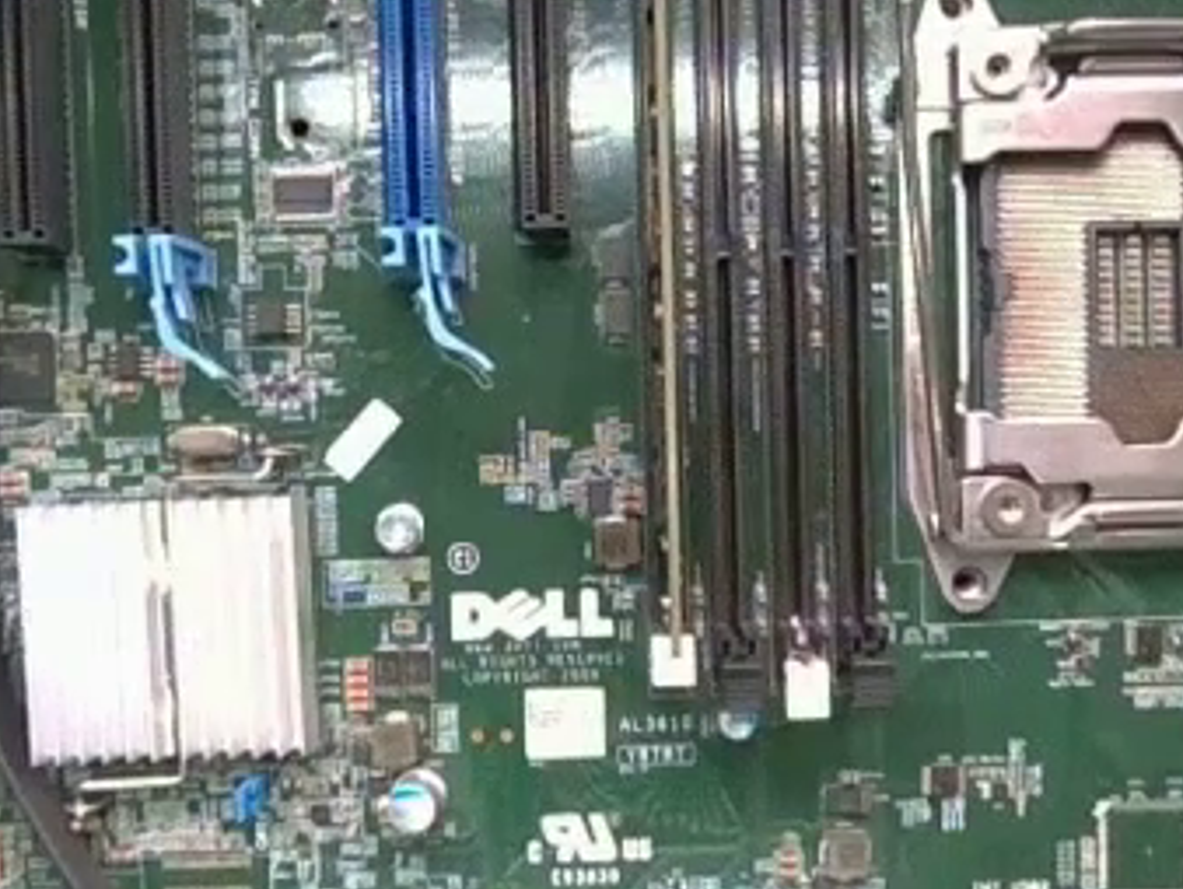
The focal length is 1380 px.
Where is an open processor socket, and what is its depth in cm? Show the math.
Location: (1135, 299)
Endpoints: (1129, 24), (1145, 549)
Size in the image = sqrt((1145 - 1129)^2 + (549 - 24)^2) = 525 px
Actual size ≈ 8.4 cm
Distance = focal length * actual size / size in the image = 1380 * 8.4 / 525 = 22.1 cm
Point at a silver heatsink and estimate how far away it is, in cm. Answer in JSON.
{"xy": [166, 628], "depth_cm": 21.8}
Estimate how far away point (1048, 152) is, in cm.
22.1
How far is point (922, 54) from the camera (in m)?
0.222
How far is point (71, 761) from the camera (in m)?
0.218
